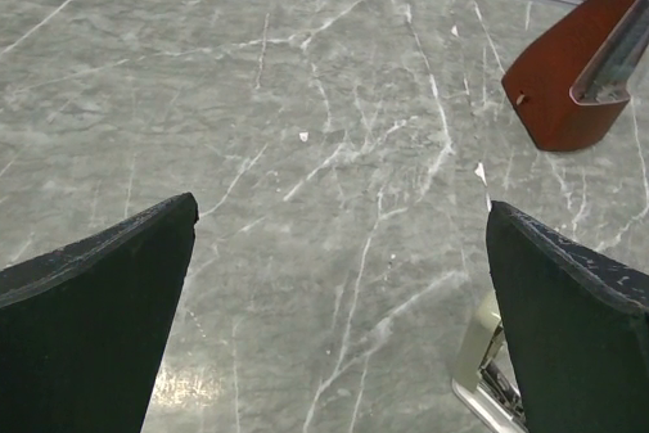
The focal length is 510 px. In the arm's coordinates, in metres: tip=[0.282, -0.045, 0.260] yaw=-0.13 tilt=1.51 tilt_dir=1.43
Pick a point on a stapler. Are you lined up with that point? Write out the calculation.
Stapler: pixel (483, 365)
Spot straight below the gripper: (251, 378)
Offset right in the image ≈ 0.159 m
Offset up in the image ≈ 0.014 m
Image right, in the arm's axes = (cos(yaw), sin(yaw)) = (cos(-0.13), sin(-0.13)) = (0.992, -0.130)
Image up, in the arm's axes = (-sin(yaw), cos(yaw)) = (0.130, 0.992)
Move = offset right · image right + offset up · image up = 0.159 · (0.992, -0.130) + 0.014 · (0.130, 0.992) = (0.160, -0.007) m
Target = tip + move = (0.282, -0.045) + (0.160, -0.007) = (0.442, -0.052) m
Length of the move = √(0.160² + (-0.007)²) = 0.160 m
Lined up (within 0.02 m)? 0.160 ≥ 0.02, so no
